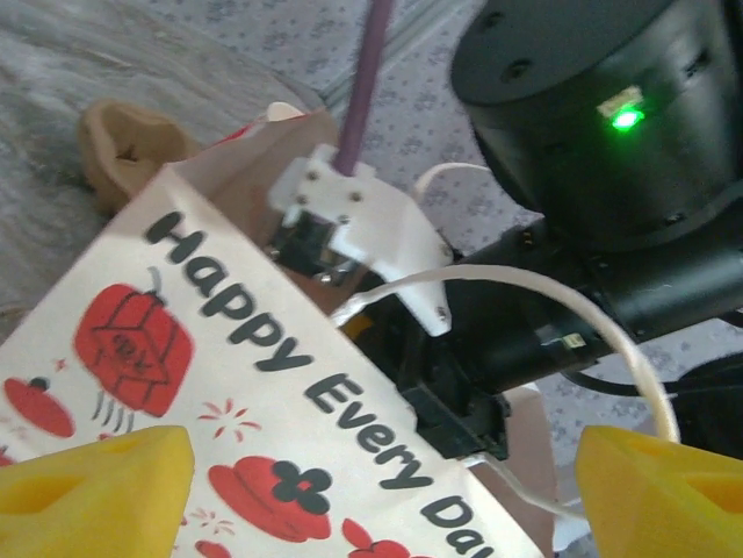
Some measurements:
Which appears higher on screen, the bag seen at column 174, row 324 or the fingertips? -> the bag seen at column 174, row 324
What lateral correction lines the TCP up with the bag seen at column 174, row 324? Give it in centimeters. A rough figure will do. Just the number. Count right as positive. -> -7
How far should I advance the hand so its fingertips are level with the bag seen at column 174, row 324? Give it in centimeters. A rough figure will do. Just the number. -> 6
